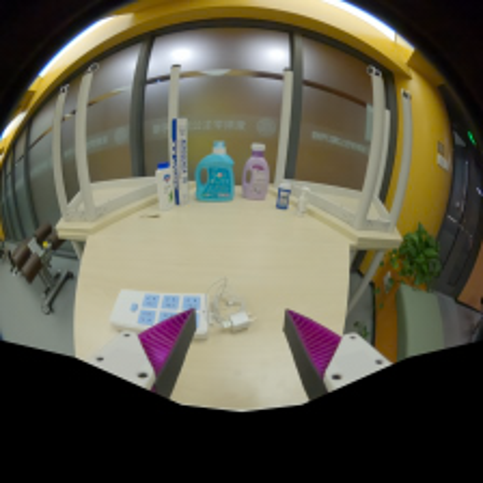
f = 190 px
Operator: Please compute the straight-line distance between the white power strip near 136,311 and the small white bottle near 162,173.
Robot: About 56.6 cm, straight-line.
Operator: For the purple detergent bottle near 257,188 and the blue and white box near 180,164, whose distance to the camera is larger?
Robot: It would be the purple detergent bottle.
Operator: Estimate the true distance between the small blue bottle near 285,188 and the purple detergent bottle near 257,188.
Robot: My estimate is 14.6 cm.
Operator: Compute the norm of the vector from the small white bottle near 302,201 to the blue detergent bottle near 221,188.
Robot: About 36.9 cm apart.
